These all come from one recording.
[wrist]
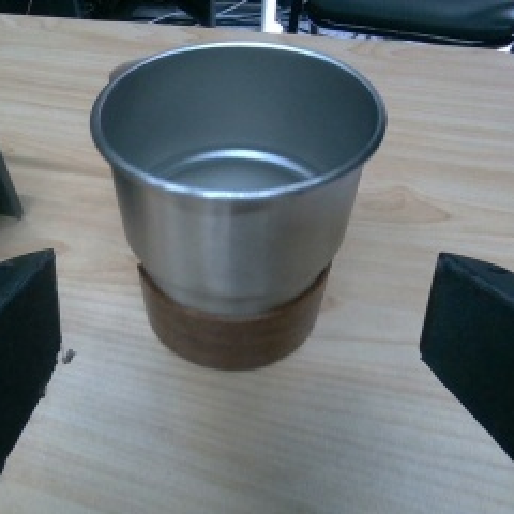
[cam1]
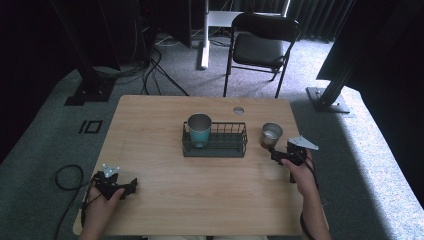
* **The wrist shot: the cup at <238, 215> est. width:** 7.0 centimeters.
